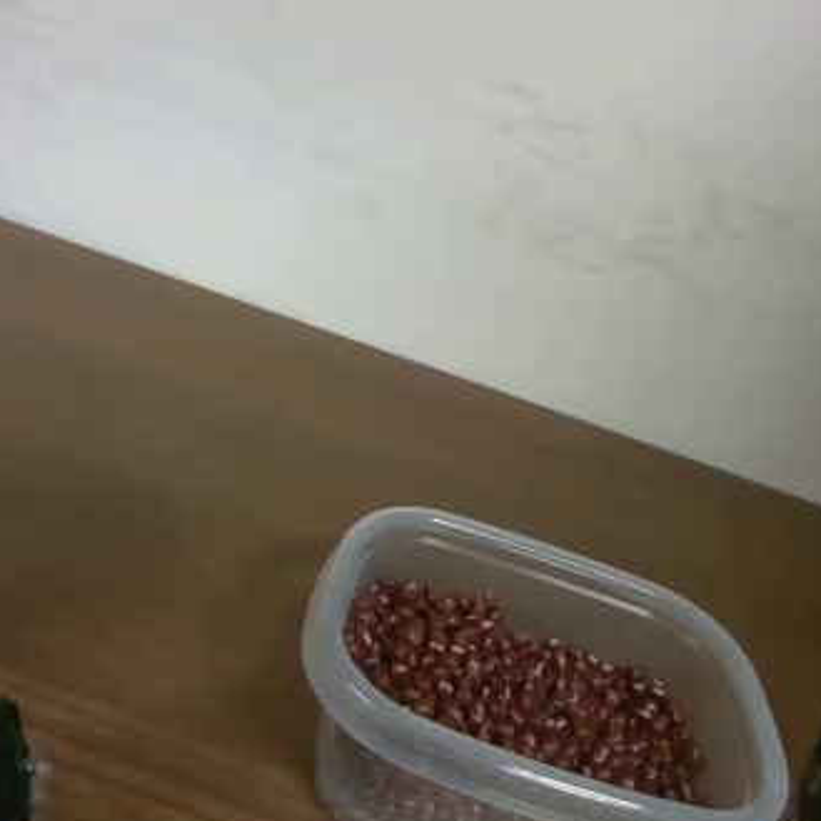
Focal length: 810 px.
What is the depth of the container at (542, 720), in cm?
24.6
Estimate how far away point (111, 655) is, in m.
0.303
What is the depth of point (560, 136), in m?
0.547
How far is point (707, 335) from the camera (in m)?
0.600
